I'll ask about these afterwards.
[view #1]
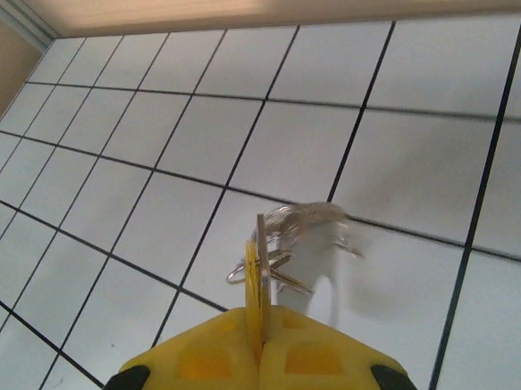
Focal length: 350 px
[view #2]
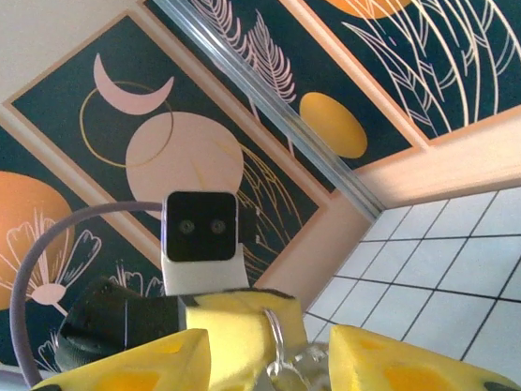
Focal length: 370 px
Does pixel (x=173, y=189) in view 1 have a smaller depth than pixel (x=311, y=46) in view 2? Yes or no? yes
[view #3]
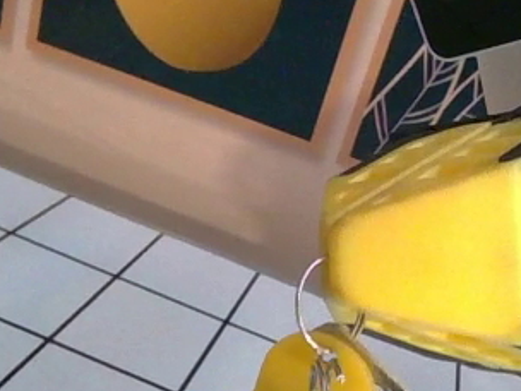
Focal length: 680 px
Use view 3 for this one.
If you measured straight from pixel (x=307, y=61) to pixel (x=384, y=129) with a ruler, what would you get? 10.0 centimetres
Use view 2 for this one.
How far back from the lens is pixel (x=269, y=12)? 67.8 centimetres
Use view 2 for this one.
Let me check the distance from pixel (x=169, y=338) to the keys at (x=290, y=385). 7.6 centimetres
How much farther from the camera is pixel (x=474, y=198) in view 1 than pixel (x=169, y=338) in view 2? 15.9 centimetres
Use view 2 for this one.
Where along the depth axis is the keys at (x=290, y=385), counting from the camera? 13.8 centimetres
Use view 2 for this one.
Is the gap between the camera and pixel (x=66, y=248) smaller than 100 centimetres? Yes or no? yes
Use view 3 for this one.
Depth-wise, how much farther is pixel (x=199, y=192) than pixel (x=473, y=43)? 55.2 centimetres
